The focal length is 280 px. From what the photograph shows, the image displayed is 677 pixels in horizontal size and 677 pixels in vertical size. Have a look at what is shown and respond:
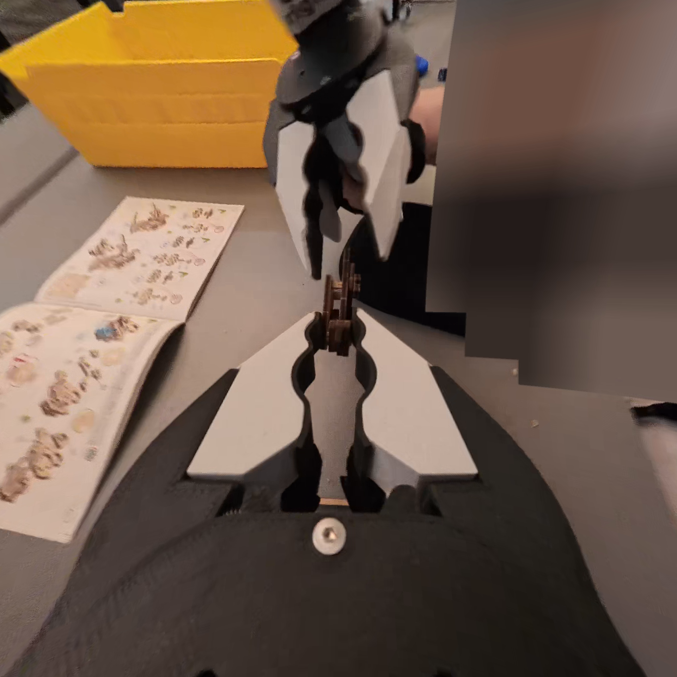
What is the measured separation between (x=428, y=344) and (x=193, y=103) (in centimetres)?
33.2

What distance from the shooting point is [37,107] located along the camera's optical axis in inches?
11.82

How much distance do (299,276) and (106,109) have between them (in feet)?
0.92

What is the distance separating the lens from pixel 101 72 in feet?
0.88

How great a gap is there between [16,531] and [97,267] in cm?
20.9

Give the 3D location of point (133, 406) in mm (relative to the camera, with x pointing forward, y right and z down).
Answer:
(191, -138, 46)

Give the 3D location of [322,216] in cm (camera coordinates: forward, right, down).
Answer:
(18.0, -1.0, -7.7)

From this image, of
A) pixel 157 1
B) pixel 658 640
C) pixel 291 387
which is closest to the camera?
pixel 291 387

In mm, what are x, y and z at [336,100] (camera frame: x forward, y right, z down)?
(171, -1, -143)

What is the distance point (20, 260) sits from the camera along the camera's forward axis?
0.28 m

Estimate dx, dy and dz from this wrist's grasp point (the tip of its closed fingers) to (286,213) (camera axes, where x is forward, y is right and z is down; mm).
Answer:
(9, -29, -57)

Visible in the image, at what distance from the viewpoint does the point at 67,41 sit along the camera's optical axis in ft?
1.09

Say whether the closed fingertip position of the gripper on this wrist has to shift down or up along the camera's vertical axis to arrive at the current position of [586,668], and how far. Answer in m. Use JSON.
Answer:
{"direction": "down", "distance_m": 0.058}

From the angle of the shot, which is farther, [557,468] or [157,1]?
[157,1]

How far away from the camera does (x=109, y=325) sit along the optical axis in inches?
8.69

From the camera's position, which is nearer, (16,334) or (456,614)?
(456,614)

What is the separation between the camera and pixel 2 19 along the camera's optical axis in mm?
3275

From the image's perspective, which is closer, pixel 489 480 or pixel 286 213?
pixel 489 480

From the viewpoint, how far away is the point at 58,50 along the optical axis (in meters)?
0.33

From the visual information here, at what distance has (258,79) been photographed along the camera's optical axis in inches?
10.41

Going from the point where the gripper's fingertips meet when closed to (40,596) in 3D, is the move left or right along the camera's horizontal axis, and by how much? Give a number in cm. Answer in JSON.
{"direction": "left", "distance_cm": 15.4}

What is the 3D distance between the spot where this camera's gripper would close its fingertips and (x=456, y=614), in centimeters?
12.5

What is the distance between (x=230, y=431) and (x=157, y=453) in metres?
0.02

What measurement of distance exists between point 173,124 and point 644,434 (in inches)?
19.41

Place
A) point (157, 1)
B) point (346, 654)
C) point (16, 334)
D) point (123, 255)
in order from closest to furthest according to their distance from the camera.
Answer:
1. point (346, 654)
2. point (16, 334)
3. point (123, 255)
4. point (157, 1)

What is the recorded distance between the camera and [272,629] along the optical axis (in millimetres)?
41

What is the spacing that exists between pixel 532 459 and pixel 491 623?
6.75 inches
